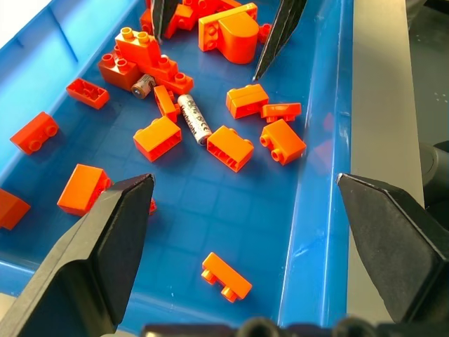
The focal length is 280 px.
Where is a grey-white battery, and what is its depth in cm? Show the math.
Pixel: (198, 126)
Endpoints: (187, 122), (202, 114)
Span in pixels = √((202 - 187)² + (122 - 114)²) = 17 px
Actual span ≈ 1.2 cm
Depth = focal length · actual span / span in pixels = 280 · 1.2 / 17 = 19.8 cm
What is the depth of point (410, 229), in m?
0.06
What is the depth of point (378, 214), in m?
0.07
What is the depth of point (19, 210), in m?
0.17
